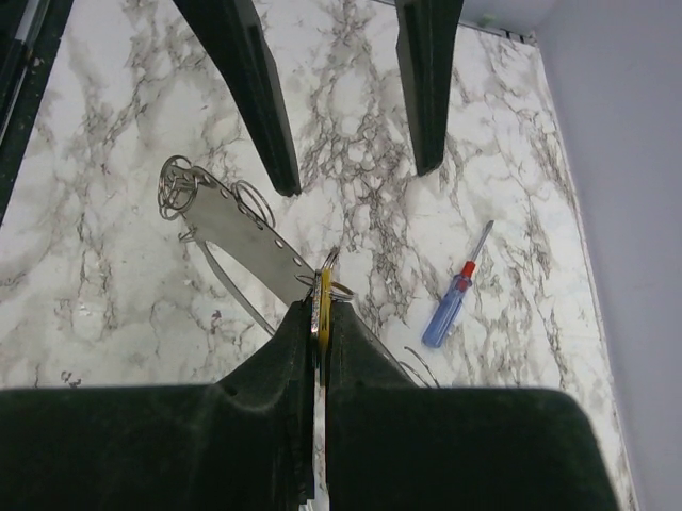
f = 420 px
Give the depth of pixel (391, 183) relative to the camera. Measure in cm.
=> 54.3
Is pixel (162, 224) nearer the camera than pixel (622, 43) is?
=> Yes
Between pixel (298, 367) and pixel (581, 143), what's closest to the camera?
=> pixel (298, 367)
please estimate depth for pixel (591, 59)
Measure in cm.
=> 63.9
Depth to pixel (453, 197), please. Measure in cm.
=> 56.4
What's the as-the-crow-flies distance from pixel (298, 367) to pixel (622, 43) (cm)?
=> 72.6
